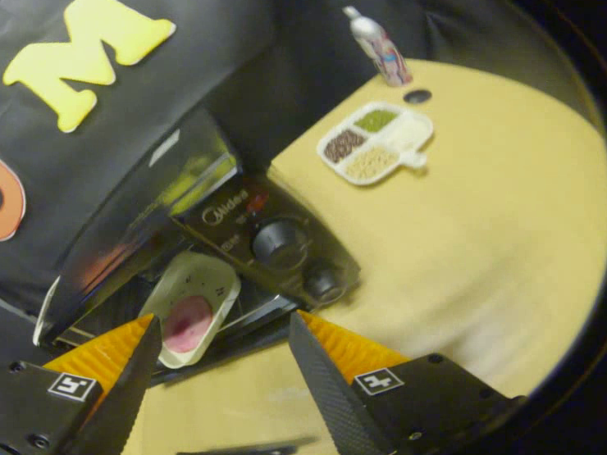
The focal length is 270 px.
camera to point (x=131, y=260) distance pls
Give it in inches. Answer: 5.5 inches
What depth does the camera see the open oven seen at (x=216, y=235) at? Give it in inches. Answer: 5.7 inches
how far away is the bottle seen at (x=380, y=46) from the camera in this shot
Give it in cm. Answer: 34.2 centimeters
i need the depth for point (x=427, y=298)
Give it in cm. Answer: 22.0 centimeters
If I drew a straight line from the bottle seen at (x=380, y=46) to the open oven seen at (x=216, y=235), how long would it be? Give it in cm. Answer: 45.9 centimeters
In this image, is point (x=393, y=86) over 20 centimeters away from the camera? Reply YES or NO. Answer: YES
